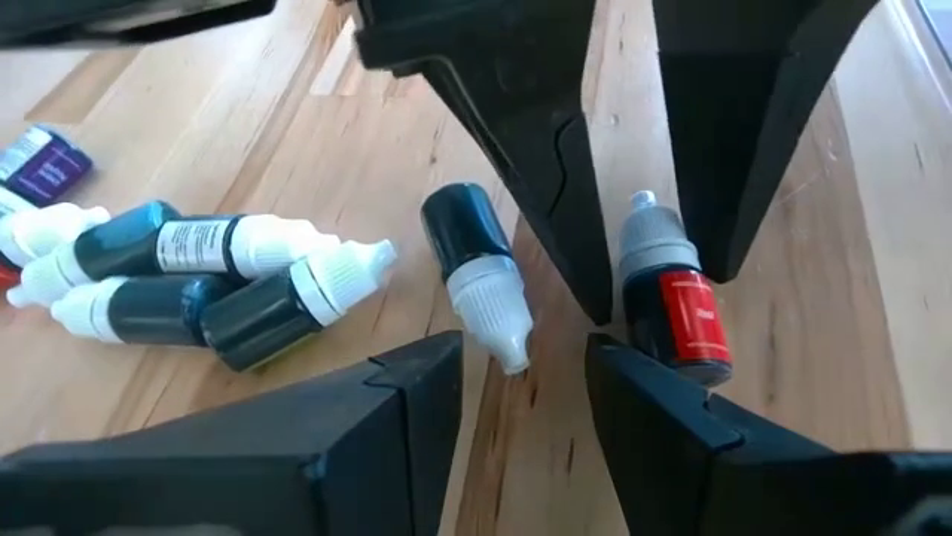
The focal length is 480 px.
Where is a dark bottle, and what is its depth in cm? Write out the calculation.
Position in the image: (124, 310)
Edges: (143, 277), (143, 343)
Span in pixels = 343 - 277 = 66 px
Physical span ~ 1.7 cm
Depth = focal length * physical span / span in pixels = 480 * 1.7 / 66 = 12.4 cm
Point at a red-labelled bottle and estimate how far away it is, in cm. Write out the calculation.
Position in the image: (673, 317)
Edges: (624, 302), (706, 281)
Span in pixels = sqrt((706 - 624)**2 + (302 - 281)**2) = 85 px
Physical span ~ 1.9 cm
Depth = focal length * physical span / span in pixels = 480 * 1.9 / 85 = 10.7 cm
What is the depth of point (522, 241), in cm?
13.5
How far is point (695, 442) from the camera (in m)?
0.06
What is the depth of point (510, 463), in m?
0.11
